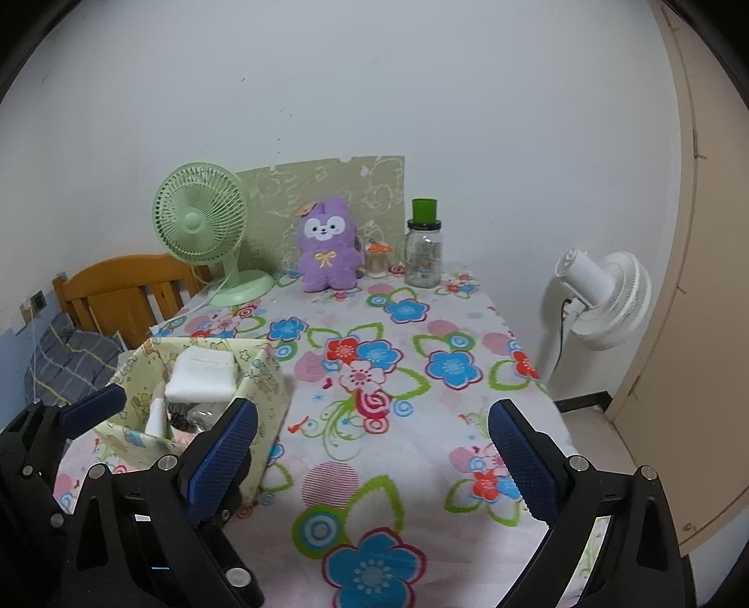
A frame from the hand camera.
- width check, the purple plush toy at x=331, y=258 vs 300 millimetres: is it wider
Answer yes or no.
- No
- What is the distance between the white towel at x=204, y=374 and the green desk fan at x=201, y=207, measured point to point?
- That's roughly 37.3 centimetres.
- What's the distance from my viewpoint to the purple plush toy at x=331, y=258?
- Its depth is about 60.2 centimetres.
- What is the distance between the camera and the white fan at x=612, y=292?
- Roughly 54.1 centimetres from the viewpoint.
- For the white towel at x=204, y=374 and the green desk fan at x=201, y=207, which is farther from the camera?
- Farther: the green desk fan
